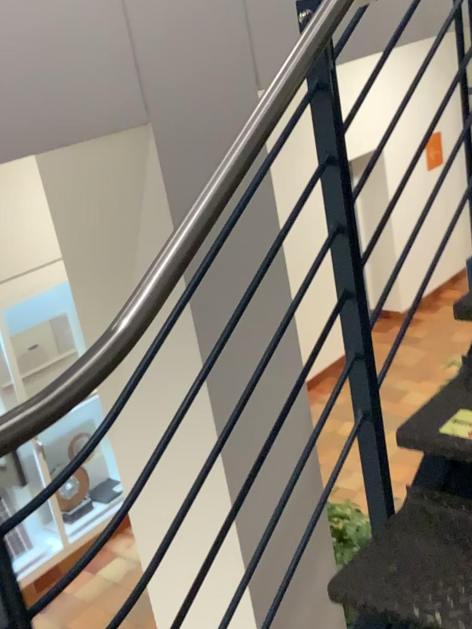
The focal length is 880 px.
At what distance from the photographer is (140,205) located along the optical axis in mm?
2735

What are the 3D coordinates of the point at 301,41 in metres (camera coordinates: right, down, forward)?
(0.10, -0.44, 1.41)

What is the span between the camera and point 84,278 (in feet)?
9.58

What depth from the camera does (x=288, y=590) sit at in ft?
11.2

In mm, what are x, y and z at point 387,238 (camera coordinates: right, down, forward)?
(312, -157, 1794)

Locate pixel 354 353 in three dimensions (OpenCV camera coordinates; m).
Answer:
(0.24, 0.08, 1.73)

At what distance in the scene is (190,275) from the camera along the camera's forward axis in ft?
4.24

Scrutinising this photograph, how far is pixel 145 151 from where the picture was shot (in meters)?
2.65

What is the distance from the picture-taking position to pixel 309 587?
3.46 meters

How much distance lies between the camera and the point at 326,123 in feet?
5.11

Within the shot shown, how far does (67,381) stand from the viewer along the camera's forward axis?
1.03 metres

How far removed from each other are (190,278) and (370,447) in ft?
2.19

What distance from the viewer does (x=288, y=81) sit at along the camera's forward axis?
4.53 ft
